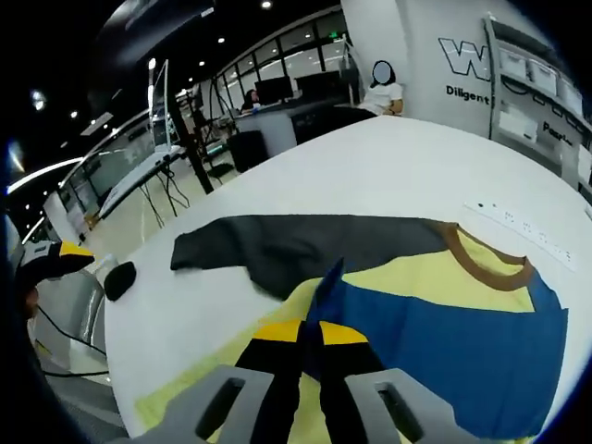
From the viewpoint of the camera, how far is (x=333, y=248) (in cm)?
21.3

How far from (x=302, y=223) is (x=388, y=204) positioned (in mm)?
124

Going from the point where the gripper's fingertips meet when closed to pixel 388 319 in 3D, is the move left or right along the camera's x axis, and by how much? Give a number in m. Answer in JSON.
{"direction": "right", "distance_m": 0.057}

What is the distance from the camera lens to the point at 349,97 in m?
1.93

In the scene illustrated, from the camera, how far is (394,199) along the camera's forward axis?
265 mm

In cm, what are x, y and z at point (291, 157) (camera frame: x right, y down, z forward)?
(-3.7, -18.7, 46.6)

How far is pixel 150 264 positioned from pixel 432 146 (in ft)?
2.27

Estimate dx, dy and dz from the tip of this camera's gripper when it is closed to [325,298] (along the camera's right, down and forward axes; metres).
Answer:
(0.002, -0.007, 0.010)

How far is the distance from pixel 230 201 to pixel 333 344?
13.41 inches

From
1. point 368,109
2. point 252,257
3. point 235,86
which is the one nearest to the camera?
point 252,257

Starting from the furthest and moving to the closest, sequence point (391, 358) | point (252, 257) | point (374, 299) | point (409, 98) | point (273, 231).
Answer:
point (409, 98), point (273, 231), point (252, 257), point (374, 299), point (391, 358)

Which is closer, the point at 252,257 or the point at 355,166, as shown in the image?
the point at 252,257

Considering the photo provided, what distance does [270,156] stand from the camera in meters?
2.26

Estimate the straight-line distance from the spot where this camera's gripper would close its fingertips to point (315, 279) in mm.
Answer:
45

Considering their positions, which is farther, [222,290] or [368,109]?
[368,109]

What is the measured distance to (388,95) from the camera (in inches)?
55.29

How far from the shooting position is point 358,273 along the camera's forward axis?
18.2 cm

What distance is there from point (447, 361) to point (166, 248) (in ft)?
1.37

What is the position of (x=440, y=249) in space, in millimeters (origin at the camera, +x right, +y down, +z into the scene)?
(147, 19, 178)

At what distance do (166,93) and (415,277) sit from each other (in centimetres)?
57.0

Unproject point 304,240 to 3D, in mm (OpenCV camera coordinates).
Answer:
(-2, 11, 230)

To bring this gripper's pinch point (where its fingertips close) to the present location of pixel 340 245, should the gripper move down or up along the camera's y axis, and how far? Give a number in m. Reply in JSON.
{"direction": "up", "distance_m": 0.040}

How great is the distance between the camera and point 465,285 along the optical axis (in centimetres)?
13.9

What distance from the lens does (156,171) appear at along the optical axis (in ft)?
1.18

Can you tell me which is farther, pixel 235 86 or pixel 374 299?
pixel 235 86

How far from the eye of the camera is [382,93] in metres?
1.43

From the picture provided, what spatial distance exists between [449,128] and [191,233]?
0.92 metres
